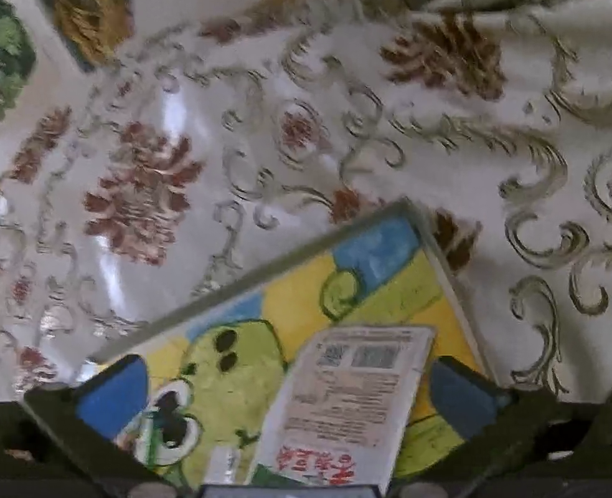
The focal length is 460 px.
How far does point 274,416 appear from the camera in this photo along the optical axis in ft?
0.95

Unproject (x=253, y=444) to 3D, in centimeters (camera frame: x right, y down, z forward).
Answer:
(-3.4, 13.1, 29.0)

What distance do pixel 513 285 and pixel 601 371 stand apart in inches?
3.33

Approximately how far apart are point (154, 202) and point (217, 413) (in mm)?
247

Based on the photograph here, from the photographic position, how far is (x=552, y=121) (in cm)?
30.3

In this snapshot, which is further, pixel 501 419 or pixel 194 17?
pixel 194 17

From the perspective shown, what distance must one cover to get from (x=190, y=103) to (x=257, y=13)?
1.245 feet

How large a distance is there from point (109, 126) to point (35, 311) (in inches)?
10.06

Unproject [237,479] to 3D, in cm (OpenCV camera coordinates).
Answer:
(-4.4, 15.0, 27.2)

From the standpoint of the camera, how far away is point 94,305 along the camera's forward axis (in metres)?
0.45

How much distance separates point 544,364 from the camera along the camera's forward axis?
21.9 cm

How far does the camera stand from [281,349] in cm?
34.5

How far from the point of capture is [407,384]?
25.3cm

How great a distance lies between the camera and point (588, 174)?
0.28 meters

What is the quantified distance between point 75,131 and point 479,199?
54.5 centimetres

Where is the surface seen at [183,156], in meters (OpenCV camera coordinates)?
(-0.133, -0.102, 0.487)

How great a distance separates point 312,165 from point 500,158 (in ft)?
0.56

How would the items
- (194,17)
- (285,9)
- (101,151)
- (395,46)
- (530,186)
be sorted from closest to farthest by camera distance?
(530,186)
(395,46)
(101,151)
(285,9)
(194,17)

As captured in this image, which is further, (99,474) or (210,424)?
(210,424)

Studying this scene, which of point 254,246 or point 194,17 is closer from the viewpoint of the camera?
point 254,246

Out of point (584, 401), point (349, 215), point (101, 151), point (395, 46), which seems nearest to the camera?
point (584, 401)

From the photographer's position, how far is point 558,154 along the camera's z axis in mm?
305

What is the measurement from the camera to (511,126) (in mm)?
324
